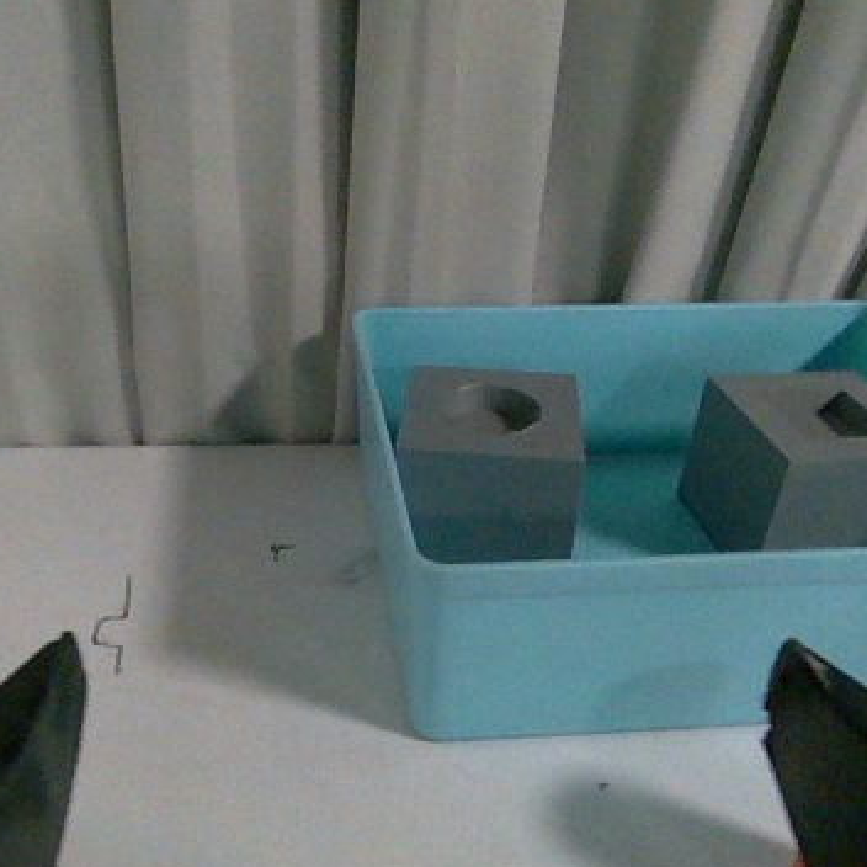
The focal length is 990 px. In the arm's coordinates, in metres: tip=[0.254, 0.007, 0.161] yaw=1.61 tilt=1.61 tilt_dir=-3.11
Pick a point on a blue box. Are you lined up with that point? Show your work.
Blue box: at (646, 631)
Where the gripper would land if lowered vertically: below the picture
Offset right in the picture: about 0.131 m
Offset up in the picture: about 0.230 m
Picture right, in the arm's axes = (cos(yaw), sin(yaw)) = (cos(1.61), sin(1.61)) = (-0.039, 0.999)
Picture up, in the arm's axes = (-sin(yaw), cos(yaw)) = (-0.999, -0.039)
Move = offset right * picture right + offset up * picture up = 0.131 * (-0.039, 0.999) + 0.230 * (-0.999, -0.039) = (-0.235, 0.122) m
Goal = tip + move = (0.254, 0.007) + (-0.235, 0.122) = (0.019, 0.129) m
Length of the move = sqrt((-0.235)^2 + 0.122^2) = 0.265 m
Lined up (within 0.02 m)? 0.265 >= 0.02, so no
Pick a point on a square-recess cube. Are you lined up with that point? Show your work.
Square-recess cube: at (804, 459)
Where the gripper would land if lowered vertically: below the picture
Offset right in the picture: about 0.232 m
Offset up in the picture: about 0.328 m
Picture right, in the arm's axes = (cos(yaw), sin(yaw)) = (cos(1.61), sin(1.61)) = (-0.039, 0.999)
Picture up, in the arm's axes = (-sin(yaw), cos(yaw)) = (-0.999, -0.039)
Move = offset right * picture right + offset up * picture up = 0.232 * (-0.039, 0.999) + 0.328 * (-0.999, -0.039) = (-0.337, 0.219) m
Goal = tip + move = (0.254, 0.007) + (-0.337, 0.219) = (-0.083, 0.226) m
Length of the move = sqrt((-0.337)^2 + 0.219^2) = 0.402 m
Lined up (within 0.02 m)? 0.402 >= 0.02, so no
